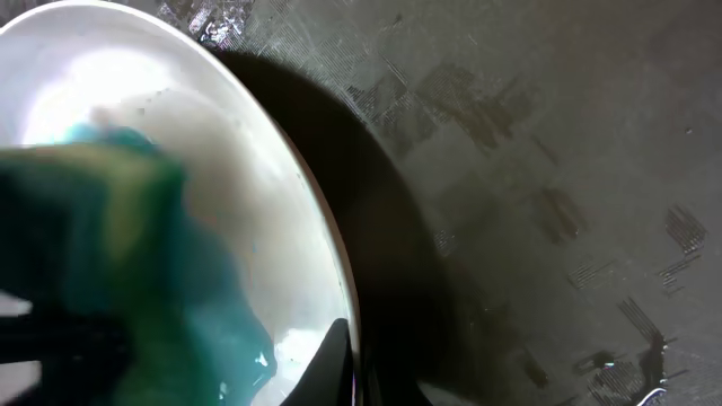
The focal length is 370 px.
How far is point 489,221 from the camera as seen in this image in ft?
0.277

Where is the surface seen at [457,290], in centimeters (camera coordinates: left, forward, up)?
(-2.4, 8.9, -2.2)

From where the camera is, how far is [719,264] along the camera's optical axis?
0.227ft

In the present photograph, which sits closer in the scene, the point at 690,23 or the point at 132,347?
the point at 690,23

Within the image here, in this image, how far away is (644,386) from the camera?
7.6 centimetres

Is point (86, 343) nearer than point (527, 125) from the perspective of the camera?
No

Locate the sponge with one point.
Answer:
(102, 226)

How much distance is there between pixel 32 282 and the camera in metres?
0.100

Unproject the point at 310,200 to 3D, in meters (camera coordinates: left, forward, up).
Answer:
(0.012, 0.095, 0.000)

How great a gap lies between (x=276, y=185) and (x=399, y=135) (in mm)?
37

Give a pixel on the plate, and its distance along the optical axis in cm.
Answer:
(226, 169), 10.9 cm

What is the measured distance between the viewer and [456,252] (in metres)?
0.088

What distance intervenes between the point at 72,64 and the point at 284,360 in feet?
0.422

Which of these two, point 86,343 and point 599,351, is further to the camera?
point 86,343

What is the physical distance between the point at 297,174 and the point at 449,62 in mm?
47

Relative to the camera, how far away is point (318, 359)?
0.070 meters

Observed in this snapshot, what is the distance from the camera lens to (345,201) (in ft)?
0.322

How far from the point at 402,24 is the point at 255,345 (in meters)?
0.101

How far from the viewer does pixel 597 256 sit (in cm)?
7.7
